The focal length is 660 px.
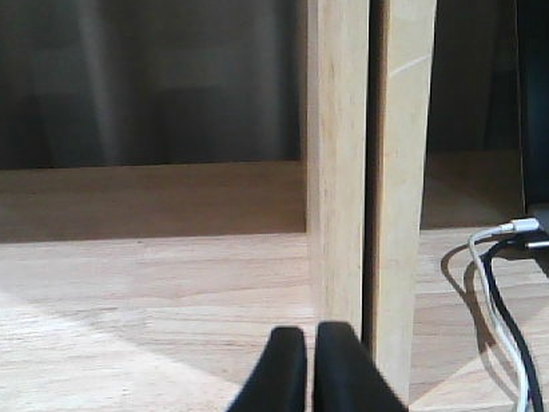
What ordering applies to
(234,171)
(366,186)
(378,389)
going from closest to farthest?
(378,389), (366,186), (234,171)

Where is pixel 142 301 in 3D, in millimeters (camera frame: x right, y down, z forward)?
(-79, 58, 404)

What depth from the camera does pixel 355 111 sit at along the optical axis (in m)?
0.244

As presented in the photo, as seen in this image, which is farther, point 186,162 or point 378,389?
point 186,162

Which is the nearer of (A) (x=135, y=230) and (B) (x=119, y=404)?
(B) (x=119, y=404)

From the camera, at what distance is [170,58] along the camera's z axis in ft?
2.048

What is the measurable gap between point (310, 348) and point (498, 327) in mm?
116

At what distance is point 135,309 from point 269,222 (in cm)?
12.6

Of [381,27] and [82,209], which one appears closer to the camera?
[381,27]

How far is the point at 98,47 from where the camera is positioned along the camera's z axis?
0.616 m

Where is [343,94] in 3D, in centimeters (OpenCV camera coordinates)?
(2.5, -4.1, 24.0)

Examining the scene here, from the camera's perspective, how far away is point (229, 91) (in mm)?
639

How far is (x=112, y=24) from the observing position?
607mm

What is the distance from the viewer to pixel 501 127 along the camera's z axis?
63.2 cm

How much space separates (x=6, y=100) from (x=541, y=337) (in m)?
0.512

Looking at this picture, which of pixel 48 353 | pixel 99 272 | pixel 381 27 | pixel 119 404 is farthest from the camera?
pixel 99 272

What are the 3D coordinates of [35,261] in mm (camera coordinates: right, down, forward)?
(-158, 37, 450)

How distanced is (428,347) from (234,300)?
118 millimetres

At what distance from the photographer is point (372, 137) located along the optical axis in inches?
10.23

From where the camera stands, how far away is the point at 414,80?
0.242 m

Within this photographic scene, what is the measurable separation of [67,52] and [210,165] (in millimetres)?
175

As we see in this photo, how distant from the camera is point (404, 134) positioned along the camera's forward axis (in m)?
0.252

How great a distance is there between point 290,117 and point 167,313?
30.6 centimetres
